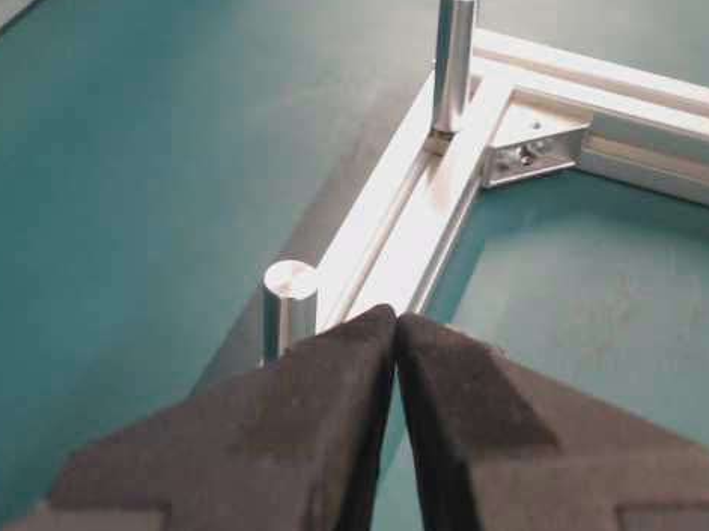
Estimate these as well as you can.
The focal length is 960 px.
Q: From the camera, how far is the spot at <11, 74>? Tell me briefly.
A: Around 38.9 centimeters.
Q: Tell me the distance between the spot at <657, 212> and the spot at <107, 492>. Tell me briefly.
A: approx 30.6 centimeters
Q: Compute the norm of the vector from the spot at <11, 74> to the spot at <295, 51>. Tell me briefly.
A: Approximately 11.6 centimeters.
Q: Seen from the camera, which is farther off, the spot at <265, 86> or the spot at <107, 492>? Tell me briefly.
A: The spot at <265, 86>, by depth.
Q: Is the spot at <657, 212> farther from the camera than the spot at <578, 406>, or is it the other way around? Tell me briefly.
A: Probably the spot at <657, 212>.
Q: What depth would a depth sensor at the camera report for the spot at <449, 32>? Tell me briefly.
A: Close to 31.1 centimeters.
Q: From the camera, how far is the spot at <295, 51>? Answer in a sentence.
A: It's roughly 41.1 centimeters from the lens.
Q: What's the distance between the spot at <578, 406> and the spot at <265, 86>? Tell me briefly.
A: About 31.8 centimeters, straight-line.
